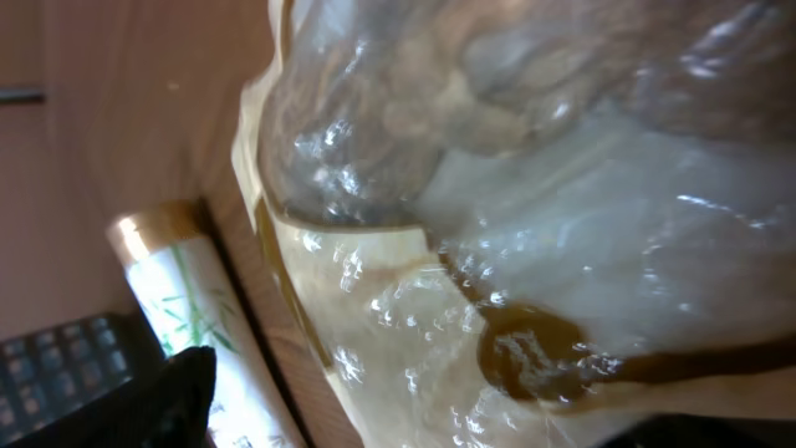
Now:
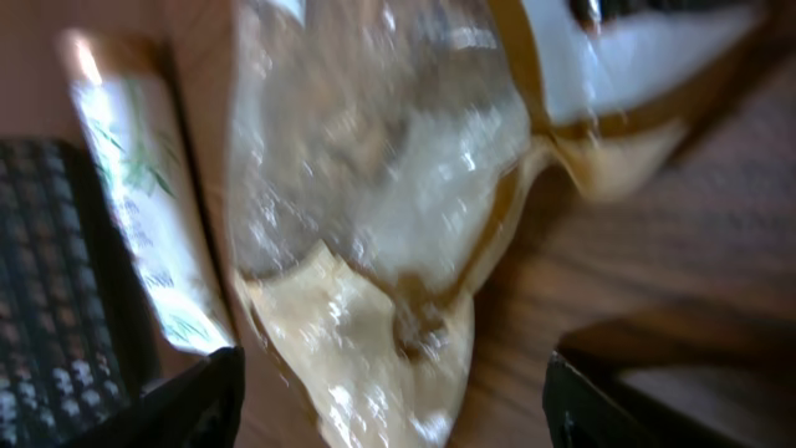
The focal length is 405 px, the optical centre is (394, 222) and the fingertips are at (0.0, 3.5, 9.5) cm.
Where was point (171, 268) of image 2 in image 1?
[248, 431]
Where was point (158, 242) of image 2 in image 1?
[229, 404]
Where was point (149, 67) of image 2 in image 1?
[190, 227]
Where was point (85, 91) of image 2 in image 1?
[132, 267]
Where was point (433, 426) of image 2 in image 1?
out of view
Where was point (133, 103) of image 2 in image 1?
[181, 268]
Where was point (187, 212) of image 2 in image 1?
[253, 363]
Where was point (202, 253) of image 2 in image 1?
[278, 405]
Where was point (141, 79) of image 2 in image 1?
[185, 242]
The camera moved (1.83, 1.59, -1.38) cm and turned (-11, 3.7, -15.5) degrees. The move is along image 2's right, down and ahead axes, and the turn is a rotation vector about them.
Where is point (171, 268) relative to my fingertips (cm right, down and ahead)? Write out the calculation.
Same point in image 1: (248, 431)
Lens distortion: small
With the camera's turn undone = (248, 431) rotated by (11, -3.7, 15.5) degrees = (190, 299)
Shift in y = 299 - 268 = 31 px
Pixels from centre = 299 - 222 = 77 px
Depth = (focal length * move down - pixels from centre * move ahead) / shift = (405 * 1.59 - 77 * (-1.38)) / 31 = (643.95 - (-106.26)) / 31 = 750.21 / 31 = 24.2 cm
Right of the camera: about -13.5 cm
Down from the camera: about 2.8 cm
Offset = (right, down, depth) - fingertips = (-13.5, 2.8, 24.2) - (0.0, 3.5, 9.5) = (-13.5, -0.7, 14.7) cm
Between the fingers? no
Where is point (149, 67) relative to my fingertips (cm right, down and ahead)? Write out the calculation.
Same point in image 1: (190, 227)
Lens distortion: small, but the shift is too small to rely on once the turn is undone
Estimated depth: about 23.0 cm
Right of the camera: about -14.1 cm
Down from the camera: about -8.9 cm
Offset = (right, down, depth) - fingertips = (-14.1, -8.9, 23.0) - (0.0, 3.5, 9.5) = (-14.1, -12.4, 13.5) cm
Between the fingers? no
